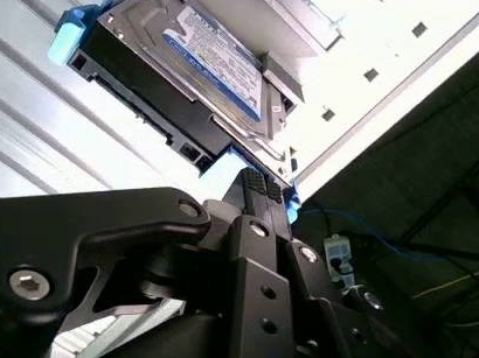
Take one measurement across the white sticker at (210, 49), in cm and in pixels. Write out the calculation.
Actual size: about 5.6 cm
Edge pixels: (178, 20), (261, 95)
Apparent size = sqrt((261 - 178)^2 + (95 - 20)^2) = 112 px
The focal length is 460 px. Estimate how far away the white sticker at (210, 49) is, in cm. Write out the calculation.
Depth = focal length * actual size / apparent size = 460 * 5.6 / 112 = 23.0 cm
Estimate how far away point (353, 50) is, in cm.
30.3
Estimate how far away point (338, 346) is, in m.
0.089
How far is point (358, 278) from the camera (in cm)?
140.4
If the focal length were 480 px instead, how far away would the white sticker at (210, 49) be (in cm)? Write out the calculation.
Depth = focal length * actual size / apparent size = 480 * 5.6 / 112 = 24.0 cm
